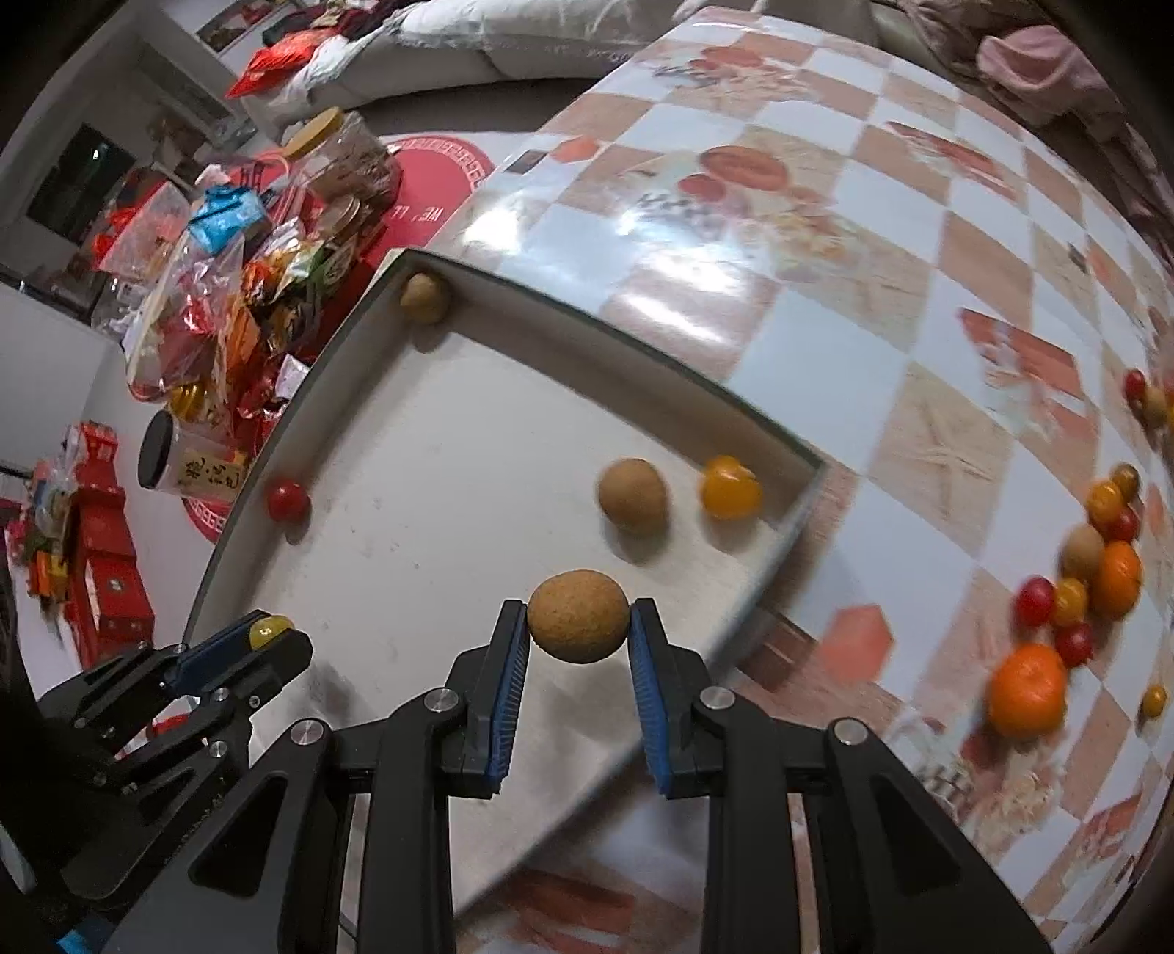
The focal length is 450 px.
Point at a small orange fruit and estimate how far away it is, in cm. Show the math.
Location: (731, 492)
Opposite edges: (731, 456), (731, 519)
Size in pixels = 519 - 456 = 63 px
Actual size ≈ 2.1 cm
Depth = focal length · actual size / size in pixels = 450 · 2.1 / 63 = 15.0 cm
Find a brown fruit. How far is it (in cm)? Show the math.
Location: (577, 614)
Opposite edges: (527, 616), (629, 616)
Size in pixels = 629 - 527 = 102 px
Actual size ≈ 2.6 cm
Depth = focal length · actual size / size in pixels = 450 · 2.6 / 102 = 11.5 cm
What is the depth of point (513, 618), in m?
0.110
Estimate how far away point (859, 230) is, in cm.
16.3
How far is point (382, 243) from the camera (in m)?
0.524
